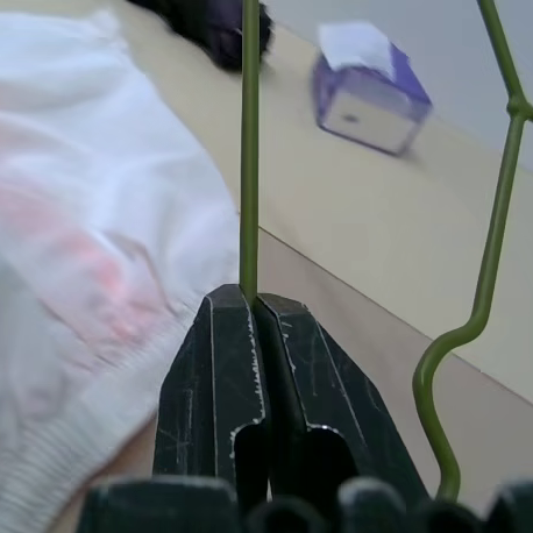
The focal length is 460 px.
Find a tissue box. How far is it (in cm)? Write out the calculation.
Position in the image: (378, 111)
Endpoints: (316, 111), (426, 94)
Apparent size = sqrt((426 - 316)^2 + (111 - 94)^2) = 111 px
Real size ≈ 10.2 cm
Depth = focal length * real size / apparent size = 460 * 10.2 / 111 = 42.3 cm
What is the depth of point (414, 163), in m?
0.475
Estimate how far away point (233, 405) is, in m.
0.060
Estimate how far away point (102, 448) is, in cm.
17.9
